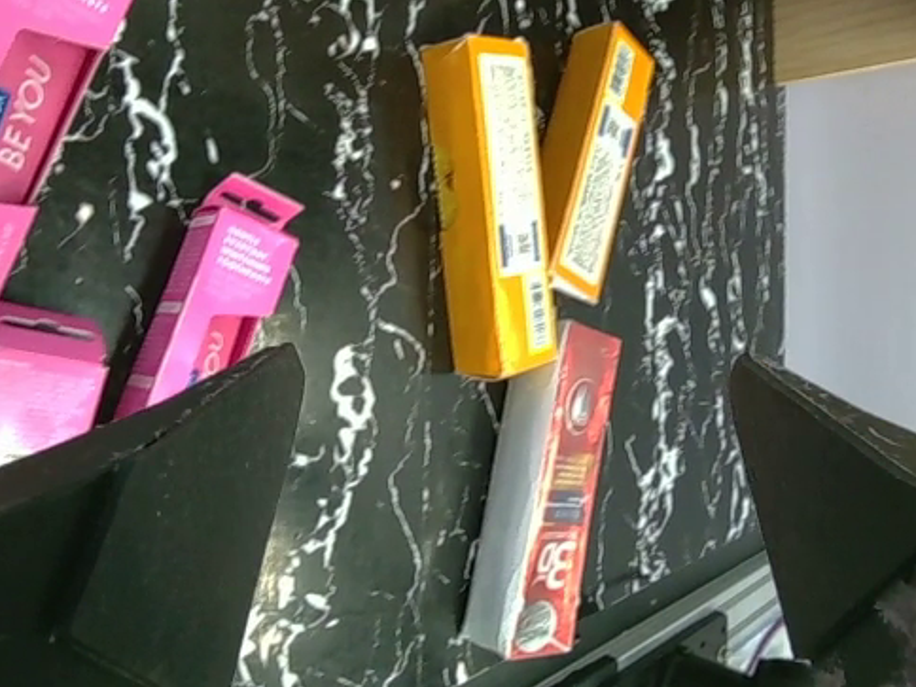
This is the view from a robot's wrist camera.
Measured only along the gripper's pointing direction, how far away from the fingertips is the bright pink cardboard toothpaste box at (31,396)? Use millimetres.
42

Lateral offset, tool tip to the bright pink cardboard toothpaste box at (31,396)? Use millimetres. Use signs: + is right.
-162

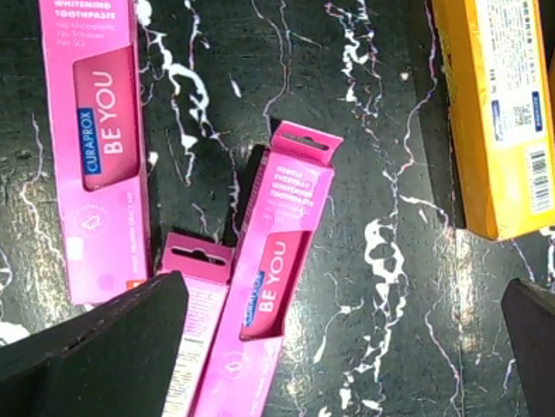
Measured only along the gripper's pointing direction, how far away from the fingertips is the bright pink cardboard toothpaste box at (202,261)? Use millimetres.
97

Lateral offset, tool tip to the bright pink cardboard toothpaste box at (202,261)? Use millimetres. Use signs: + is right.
-83

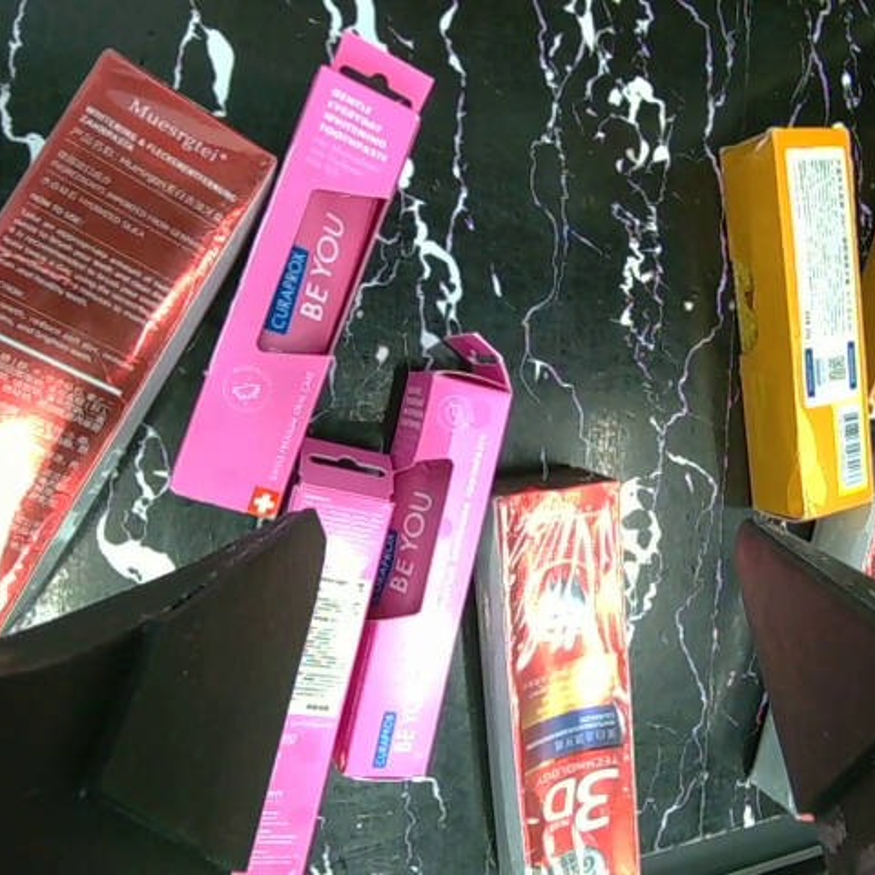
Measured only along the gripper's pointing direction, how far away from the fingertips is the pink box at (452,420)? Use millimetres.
100

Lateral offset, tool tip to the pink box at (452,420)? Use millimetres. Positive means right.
-33

